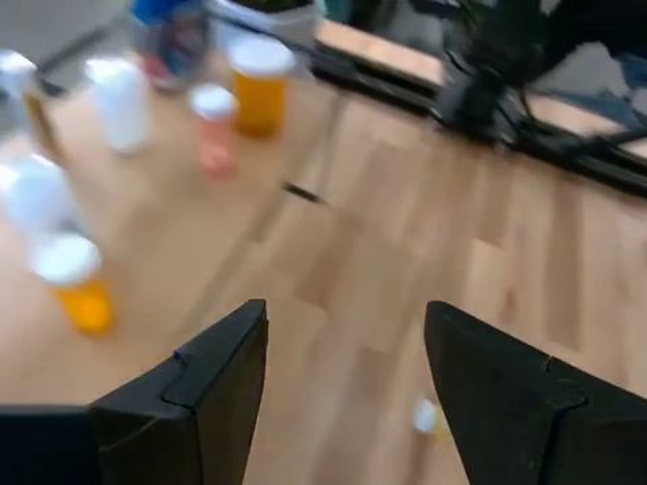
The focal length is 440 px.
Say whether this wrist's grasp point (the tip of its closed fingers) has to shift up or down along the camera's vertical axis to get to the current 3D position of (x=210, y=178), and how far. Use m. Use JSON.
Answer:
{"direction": "up", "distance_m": 0.068}

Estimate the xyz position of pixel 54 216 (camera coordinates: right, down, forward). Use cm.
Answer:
(-15.0, -1.5, 23.8)

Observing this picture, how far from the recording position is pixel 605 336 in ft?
1.575

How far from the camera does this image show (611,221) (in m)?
0.597

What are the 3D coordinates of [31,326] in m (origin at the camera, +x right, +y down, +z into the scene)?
(-0.163, 0.047, 0.238)

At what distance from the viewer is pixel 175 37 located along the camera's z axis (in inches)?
13.47

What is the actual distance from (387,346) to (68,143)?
0.329 m

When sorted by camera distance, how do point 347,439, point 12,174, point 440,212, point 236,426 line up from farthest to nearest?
point 440,212 > point 347,439 > point 12,174 > point 236,426

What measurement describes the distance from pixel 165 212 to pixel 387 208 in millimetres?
309

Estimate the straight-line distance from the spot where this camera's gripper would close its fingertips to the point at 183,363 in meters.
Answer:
0.050

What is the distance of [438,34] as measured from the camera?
2397 millimetres

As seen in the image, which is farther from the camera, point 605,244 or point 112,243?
point 605,244

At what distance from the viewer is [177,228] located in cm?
29.4

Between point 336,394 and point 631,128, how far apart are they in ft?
1.754

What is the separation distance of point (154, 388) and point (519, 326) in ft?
1.561

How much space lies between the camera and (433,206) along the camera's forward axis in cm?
55.9

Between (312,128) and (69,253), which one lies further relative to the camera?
(312,128)

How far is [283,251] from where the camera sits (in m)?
0.479

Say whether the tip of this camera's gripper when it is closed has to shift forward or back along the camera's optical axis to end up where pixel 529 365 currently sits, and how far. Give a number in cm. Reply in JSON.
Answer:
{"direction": "back", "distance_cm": 3.8}

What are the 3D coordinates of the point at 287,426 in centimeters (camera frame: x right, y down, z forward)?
(-3.1, 15.7, 37.0)

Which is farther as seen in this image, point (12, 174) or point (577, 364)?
point (577, 364)

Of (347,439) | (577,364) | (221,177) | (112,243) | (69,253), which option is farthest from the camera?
(577,364)

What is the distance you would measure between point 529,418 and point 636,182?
71.6 centimetres

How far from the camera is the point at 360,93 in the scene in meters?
0.683

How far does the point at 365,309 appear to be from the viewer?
0.452m

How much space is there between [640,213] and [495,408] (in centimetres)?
69.2

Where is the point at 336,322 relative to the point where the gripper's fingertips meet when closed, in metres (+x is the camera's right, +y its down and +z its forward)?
(0.004, 0.060, 0.328)
